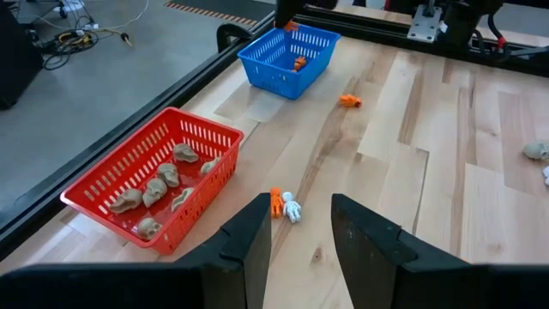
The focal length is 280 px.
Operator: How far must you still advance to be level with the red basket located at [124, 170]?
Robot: 0.185 m
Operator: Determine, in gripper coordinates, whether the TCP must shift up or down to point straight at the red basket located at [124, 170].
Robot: down
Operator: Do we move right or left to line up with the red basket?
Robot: left
